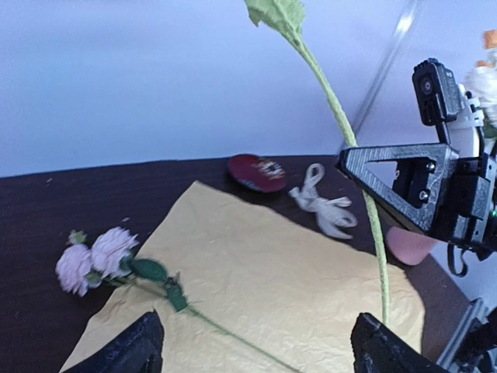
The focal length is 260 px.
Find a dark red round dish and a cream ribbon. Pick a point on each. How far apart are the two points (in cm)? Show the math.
Dark red round dish: at (256, 172), depth ≈ 67.8 cm
Cream ribbon: at (322, 210), depth ≈ 59.8 cm
Offset in the image plane ≈ 18.1 cm
Depth offset = 67.8 − 59.8 = 8.0 cm
Distance = √(offset in the image plane² + depth offset²) = √(18.1² + 8.0²) = 19.8 cm
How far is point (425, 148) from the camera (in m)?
0.152
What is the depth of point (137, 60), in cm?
43.3
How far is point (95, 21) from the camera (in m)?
0.339
